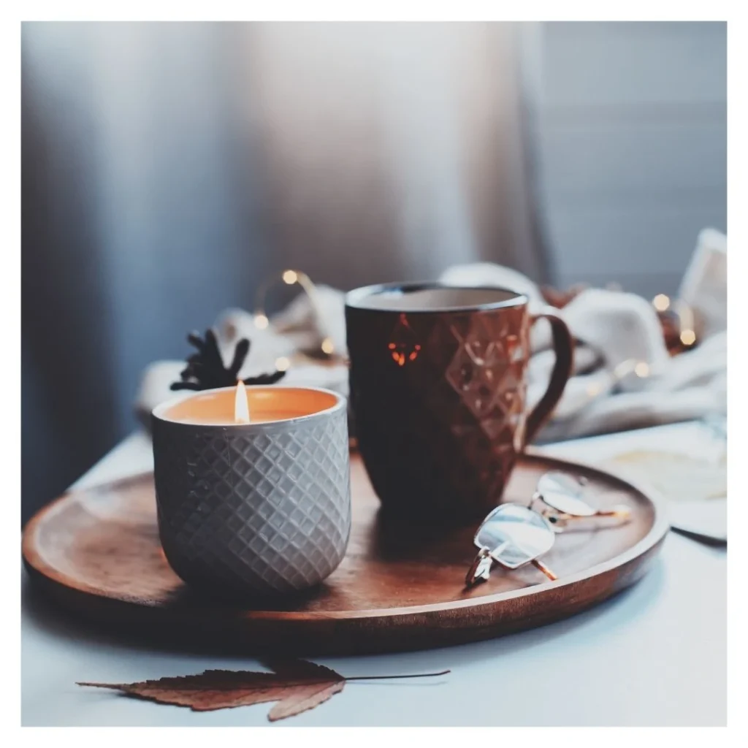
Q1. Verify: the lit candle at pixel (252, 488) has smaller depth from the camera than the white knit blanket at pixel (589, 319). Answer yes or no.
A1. yes

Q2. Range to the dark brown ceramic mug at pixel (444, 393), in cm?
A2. Estimated at 65.8 centimetres.

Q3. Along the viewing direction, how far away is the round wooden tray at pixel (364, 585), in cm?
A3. Its depth is about 60.5 centimetres.

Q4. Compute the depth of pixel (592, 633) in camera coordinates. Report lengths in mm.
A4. 586 millimetres or so.

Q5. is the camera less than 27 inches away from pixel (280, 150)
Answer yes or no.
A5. no

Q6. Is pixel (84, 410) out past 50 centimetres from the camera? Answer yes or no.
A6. yes

